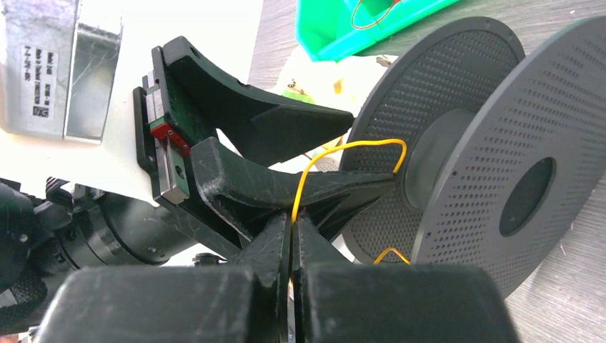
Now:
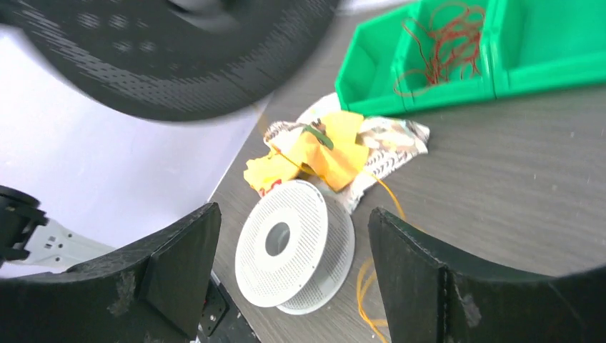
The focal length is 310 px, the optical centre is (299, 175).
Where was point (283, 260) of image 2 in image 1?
hidden
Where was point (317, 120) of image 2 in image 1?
[292, 81]
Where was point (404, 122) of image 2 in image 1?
[375, 57]
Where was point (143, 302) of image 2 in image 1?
on the gripper
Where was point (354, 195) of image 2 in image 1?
hidden
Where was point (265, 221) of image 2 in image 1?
hidden
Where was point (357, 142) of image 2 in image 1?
[338, 92]
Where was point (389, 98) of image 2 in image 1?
[352, 34]
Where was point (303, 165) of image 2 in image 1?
hidden
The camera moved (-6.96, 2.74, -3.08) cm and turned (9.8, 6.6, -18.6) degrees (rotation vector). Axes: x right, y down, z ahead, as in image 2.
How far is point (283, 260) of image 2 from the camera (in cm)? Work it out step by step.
Match in image 1: hidden, so can't triangulate
Depth ≈ 44.6 cm
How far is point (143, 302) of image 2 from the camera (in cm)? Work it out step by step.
Match in image 1: it moves with the camera, so can't triangulate
Depth ≈ 7.7 cm
